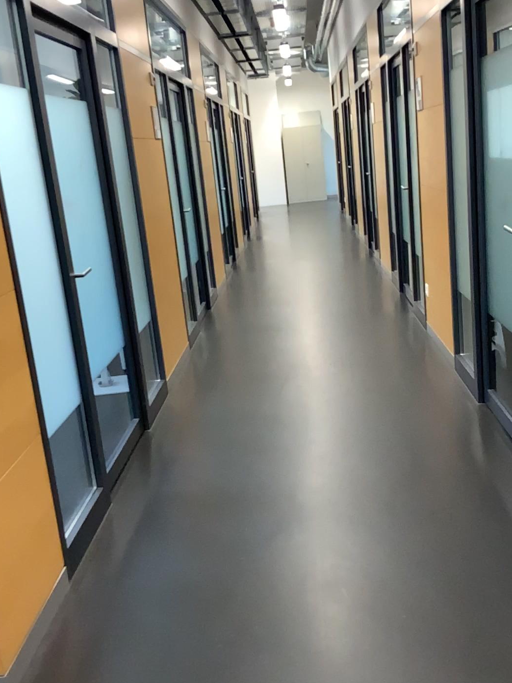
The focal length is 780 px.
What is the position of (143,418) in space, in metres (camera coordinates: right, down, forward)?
(-0.62, 0.42, 4.29)

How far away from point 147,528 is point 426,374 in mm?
2269

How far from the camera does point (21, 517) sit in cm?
246

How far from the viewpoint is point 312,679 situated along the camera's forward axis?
7.10 ft

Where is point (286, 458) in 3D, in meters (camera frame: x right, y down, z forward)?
(0.15, 0.55, 3.70)

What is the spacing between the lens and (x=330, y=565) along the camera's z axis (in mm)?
2735

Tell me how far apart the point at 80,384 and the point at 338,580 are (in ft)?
4.53

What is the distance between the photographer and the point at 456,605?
2.43 m

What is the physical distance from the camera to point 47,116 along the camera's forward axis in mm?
3135

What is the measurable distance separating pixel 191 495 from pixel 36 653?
112 cm

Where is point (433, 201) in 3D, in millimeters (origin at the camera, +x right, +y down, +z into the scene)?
(1089, -858, 4773)

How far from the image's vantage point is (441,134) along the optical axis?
14.8 feet

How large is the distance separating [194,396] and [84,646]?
237 cm

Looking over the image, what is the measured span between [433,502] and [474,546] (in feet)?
1.24

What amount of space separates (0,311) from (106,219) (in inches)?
67.7

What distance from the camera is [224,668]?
7.39 feet

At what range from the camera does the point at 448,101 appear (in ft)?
14.2

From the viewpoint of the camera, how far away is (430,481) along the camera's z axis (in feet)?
10.9
